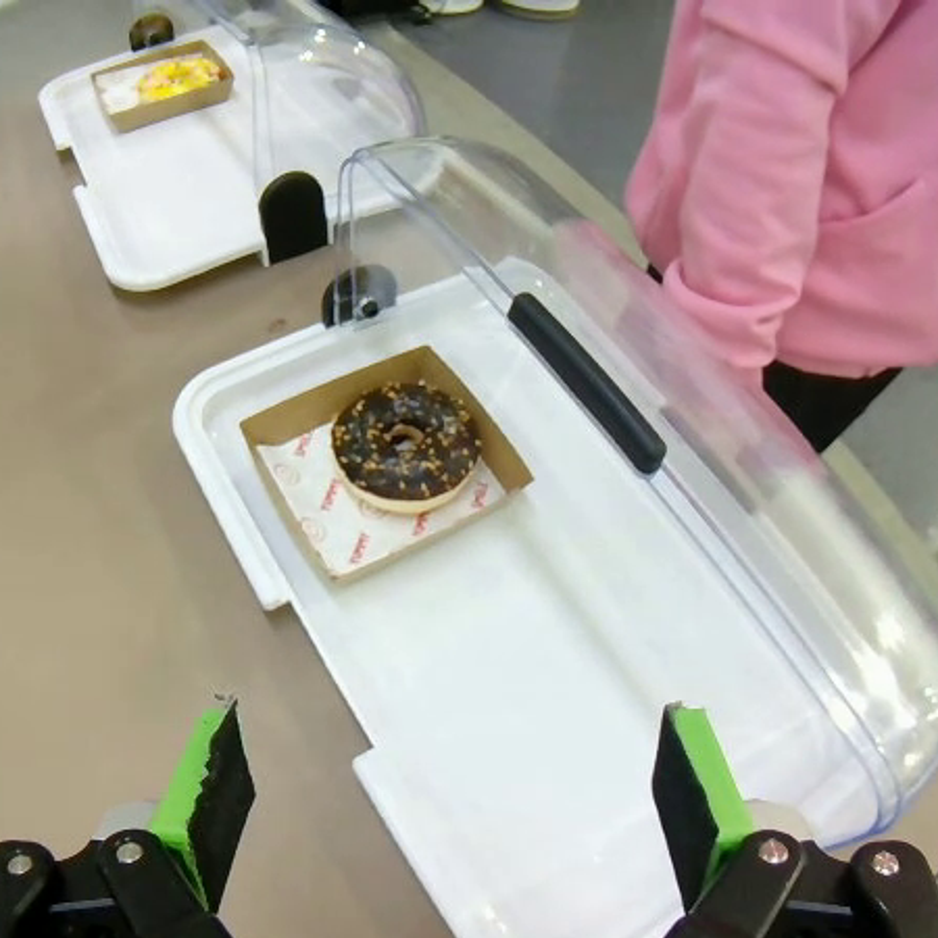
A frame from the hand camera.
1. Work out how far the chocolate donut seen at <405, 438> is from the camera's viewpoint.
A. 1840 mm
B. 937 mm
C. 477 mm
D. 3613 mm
C.
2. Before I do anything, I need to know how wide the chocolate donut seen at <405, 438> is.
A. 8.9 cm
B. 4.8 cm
A.
